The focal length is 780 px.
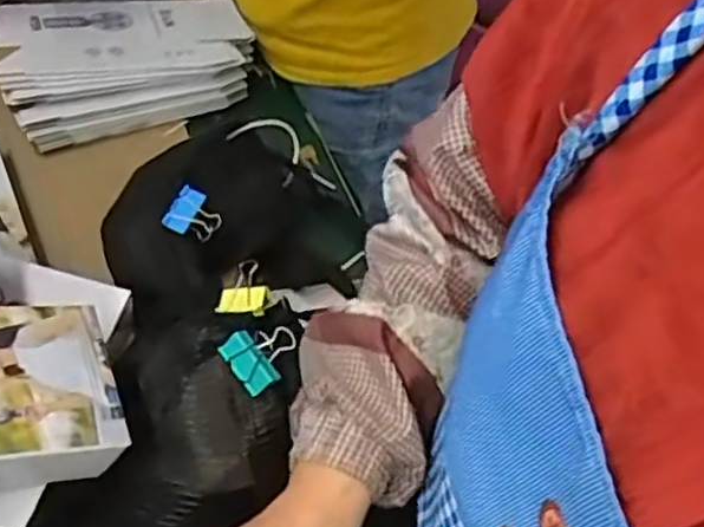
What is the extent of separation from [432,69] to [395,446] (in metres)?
0.62

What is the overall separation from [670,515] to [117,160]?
722 millimetres

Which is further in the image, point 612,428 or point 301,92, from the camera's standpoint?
point 301,92

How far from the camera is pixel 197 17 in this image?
90.3 centimetres

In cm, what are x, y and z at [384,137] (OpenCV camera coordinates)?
(3.5, -14.8, 94.0)

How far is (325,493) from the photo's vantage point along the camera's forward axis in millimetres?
382

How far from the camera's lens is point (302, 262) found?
0.76 meters

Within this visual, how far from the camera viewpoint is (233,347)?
511 millimetres

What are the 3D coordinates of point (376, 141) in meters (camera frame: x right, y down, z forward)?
(0.025, -0.144, 0.940)

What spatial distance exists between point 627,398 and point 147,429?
1.154ft

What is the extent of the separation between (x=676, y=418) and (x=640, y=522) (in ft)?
0.11

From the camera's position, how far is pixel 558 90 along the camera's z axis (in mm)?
321

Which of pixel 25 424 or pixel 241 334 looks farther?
pixel 241 334

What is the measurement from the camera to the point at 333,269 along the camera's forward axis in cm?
75.5

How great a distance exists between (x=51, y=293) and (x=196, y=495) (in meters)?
0.18

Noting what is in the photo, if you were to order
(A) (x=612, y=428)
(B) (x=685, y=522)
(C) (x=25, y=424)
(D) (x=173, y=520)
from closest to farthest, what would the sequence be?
1. (B) (x=685, y=522)
2. (A) (x=612, y=428)
3. (C) (x=25, y=424)
4. (D) (x=173, y=520)

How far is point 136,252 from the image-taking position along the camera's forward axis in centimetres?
65.0

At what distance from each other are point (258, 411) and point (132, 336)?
131 millimetres

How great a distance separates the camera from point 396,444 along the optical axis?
383 mm

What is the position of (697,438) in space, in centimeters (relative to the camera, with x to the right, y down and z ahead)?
(9.6, 5.0, 23.3)

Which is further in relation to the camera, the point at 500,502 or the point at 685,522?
the point at 500,502

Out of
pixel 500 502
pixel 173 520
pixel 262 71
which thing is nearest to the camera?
pixel 500 502

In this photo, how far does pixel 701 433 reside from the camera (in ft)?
0.76
